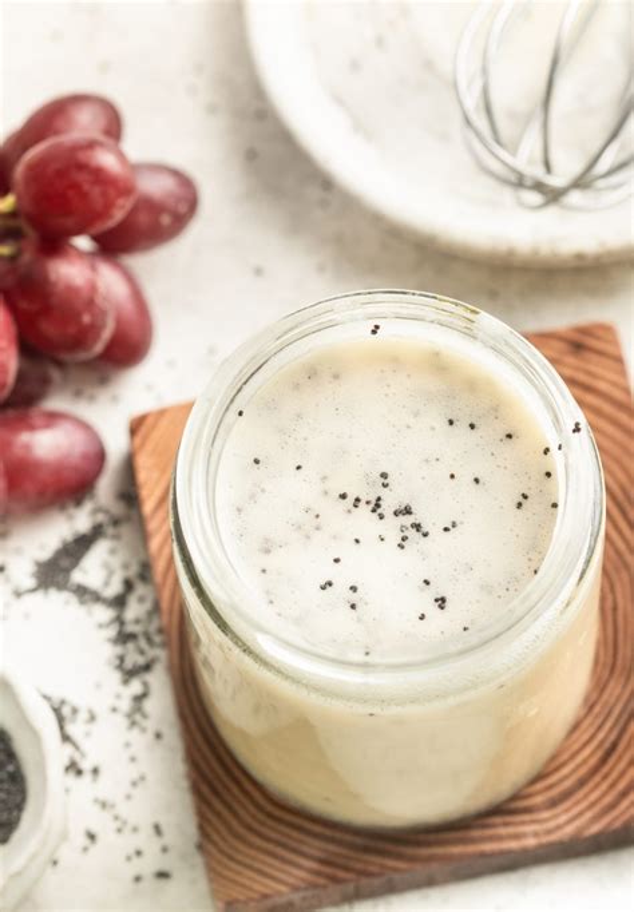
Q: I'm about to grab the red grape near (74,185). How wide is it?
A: about 2.1 cm
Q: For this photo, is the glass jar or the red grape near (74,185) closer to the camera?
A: the glass jar
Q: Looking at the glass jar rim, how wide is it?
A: about 7.7 cm
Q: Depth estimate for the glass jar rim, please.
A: about 41.9 cm
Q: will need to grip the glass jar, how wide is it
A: about 7.5 cm
